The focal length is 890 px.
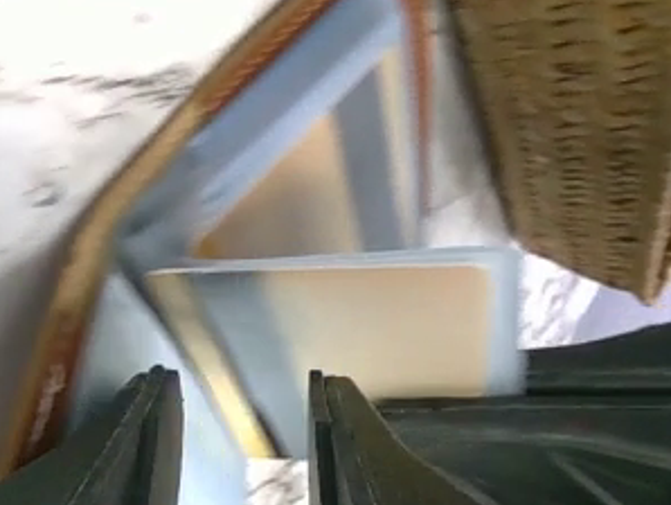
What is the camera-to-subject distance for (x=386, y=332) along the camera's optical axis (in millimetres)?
154

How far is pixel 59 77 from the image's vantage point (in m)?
0.121

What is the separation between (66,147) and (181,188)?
26 millimetres

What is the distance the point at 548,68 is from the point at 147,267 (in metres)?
0.108

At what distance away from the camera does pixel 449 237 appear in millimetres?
316

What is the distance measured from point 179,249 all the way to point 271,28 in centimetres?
4.3

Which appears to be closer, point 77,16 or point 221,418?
point 77,16

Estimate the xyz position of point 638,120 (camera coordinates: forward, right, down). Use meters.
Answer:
(0.212, 0.071, -0.031)

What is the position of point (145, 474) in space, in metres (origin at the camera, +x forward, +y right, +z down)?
(0.108, -0.024, 0.028)

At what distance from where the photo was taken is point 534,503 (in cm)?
19.8

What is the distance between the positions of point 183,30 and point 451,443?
9.4 cm

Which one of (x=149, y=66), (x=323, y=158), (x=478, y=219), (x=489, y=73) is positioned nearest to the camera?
(x=149, y=66)

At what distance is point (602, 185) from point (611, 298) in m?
0.518

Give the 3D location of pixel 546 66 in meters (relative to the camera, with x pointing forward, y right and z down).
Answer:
(0.205, 0.048, -0.042)

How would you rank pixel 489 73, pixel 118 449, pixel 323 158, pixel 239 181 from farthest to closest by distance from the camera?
pixel 489 73 > pixel 323 158 > pixel 239 181 > pixel 118 449

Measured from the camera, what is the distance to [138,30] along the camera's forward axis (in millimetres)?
130

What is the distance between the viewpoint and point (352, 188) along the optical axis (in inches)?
7.70

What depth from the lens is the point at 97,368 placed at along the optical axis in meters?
0.144

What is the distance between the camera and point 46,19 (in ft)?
0.374

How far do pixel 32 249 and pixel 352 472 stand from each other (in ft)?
0.214

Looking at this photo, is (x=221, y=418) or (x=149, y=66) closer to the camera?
(x=149, y=66)

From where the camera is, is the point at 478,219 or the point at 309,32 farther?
the point at 478,219

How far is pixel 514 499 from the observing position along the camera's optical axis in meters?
0.196
